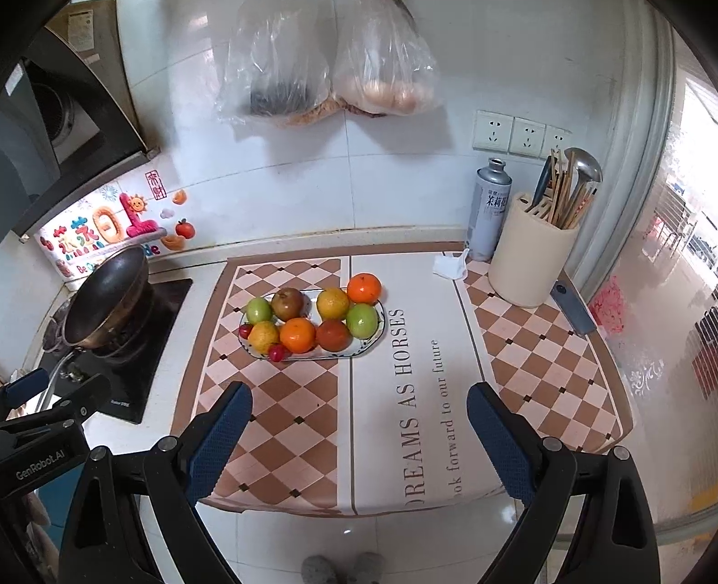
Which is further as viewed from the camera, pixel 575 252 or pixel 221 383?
pixel 575 252

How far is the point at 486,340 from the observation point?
0.49 meters

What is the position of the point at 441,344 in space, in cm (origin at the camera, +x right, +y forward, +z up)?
(15.2, 49.4, -9.4)

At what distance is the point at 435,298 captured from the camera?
1.876 ft

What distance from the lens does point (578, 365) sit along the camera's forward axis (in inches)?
16.77

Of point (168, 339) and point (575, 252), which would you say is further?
point (575, 252)

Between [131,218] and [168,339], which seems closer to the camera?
[168,339]

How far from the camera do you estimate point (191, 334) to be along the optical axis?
0.54 metres

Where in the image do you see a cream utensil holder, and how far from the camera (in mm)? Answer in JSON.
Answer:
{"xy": [529, 257], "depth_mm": 458}

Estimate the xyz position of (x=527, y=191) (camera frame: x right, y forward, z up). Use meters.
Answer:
(0.417, 0.576, 0.256)

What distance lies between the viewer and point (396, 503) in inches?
12.32

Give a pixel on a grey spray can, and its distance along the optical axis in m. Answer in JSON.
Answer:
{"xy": [490, 209], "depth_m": 0.538}

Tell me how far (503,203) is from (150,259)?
38.26 inches

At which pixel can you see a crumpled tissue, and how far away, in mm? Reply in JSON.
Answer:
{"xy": [451, 267], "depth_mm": 617}

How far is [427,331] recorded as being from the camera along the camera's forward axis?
0.52 m

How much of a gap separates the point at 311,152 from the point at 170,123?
13.20 inches

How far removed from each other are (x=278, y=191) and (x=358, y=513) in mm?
645

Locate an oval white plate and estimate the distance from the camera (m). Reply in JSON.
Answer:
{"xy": [364, 345], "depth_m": 0.481}

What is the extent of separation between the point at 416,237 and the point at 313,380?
0.43 meters

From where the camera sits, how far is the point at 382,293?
59.0cm

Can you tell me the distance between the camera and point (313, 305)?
0.56m
